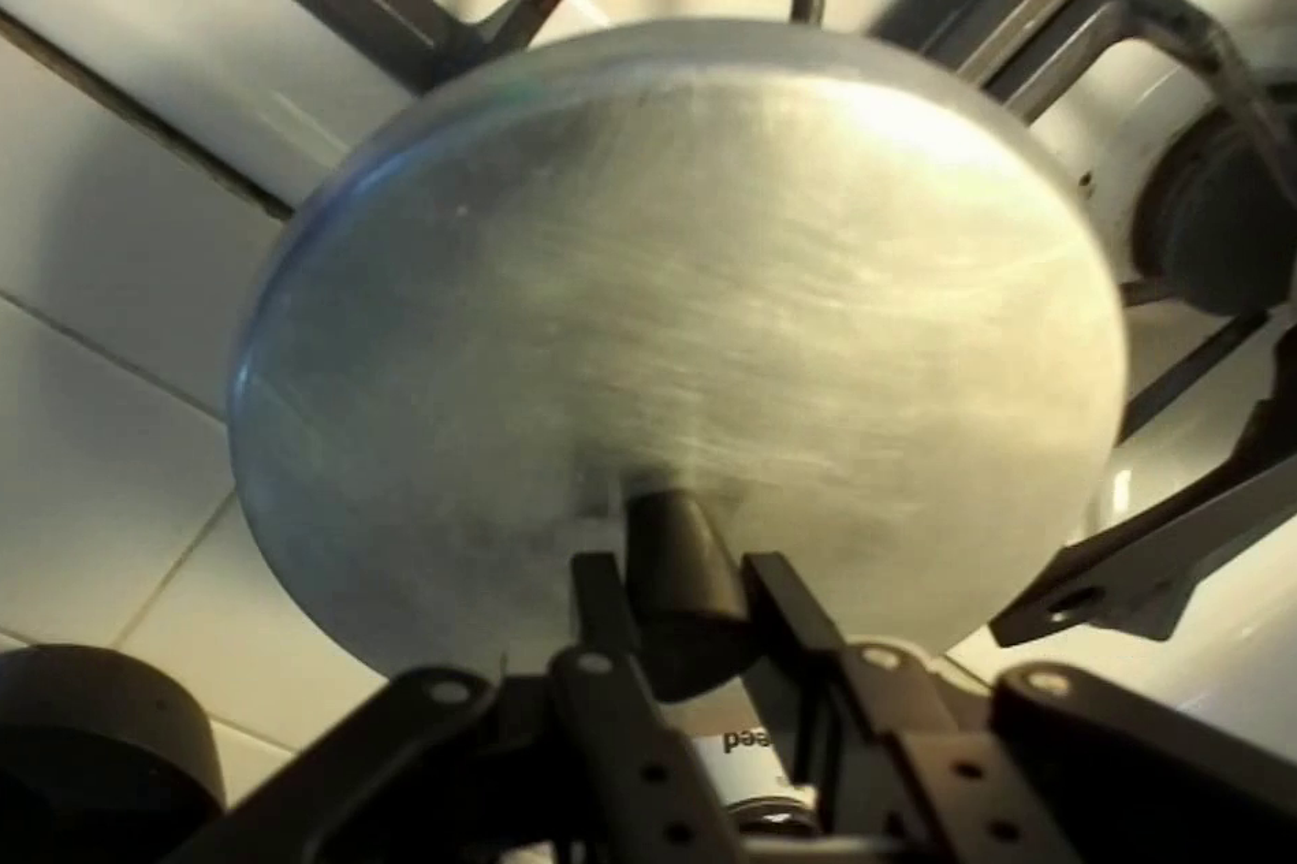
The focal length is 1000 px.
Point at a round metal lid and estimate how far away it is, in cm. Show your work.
Pixel: (690, 275)
Endpoints: (237, 365), (1120, 319)
Apparent span = √((1120 - 237)² + (365 - 319)²) = 884 px
True span ≈ 13.8 cm
Depth = focal length · true span / apparent span = 1000 · 13.8 / 884 = 15.6 cm
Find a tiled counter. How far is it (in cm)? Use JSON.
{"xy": [34, 439], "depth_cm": 29.1}
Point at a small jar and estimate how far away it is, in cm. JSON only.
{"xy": [737, 764], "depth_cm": 34.8}
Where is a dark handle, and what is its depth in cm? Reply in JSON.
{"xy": [1140, 576], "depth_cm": 28.1}
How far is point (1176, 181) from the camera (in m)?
0.312
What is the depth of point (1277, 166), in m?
0.271
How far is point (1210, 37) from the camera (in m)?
0.247
